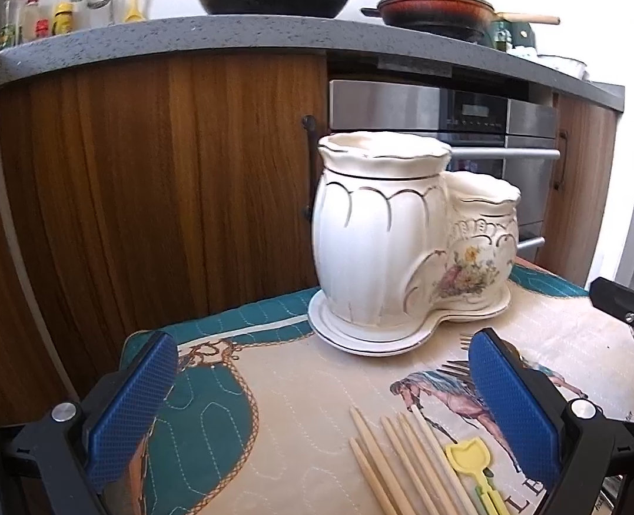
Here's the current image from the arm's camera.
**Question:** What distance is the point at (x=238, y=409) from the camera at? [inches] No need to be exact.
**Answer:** Along the camera's viewing axis, the point at (x=238, y=409) is 8 inches out.

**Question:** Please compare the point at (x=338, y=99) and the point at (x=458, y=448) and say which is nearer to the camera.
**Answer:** From the camera's viewpoint, the closer of the point at (x=338, y=99) and the point at (x=458, y=448) is the point at (x=458, y=448).

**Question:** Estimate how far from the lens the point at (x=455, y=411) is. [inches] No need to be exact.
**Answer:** The camera sees the point at (x=455, y=411) at a depth of 8 inches.

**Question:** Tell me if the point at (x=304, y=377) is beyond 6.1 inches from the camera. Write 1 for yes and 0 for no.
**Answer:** 1

